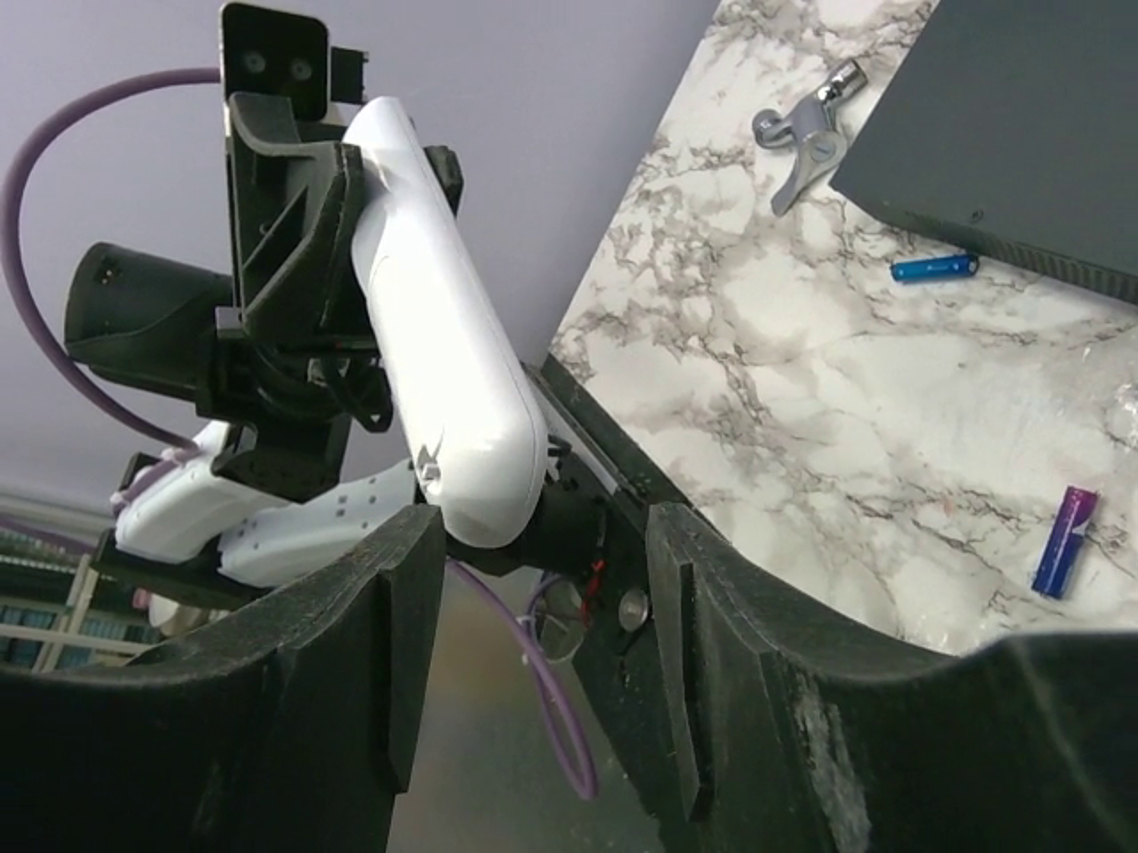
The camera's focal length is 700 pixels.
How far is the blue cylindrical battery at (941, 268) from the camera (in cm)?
33.8
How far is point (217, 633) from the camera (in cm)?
8.2
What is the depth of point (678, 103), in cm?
65.4
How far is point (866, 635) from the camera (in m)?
0.078
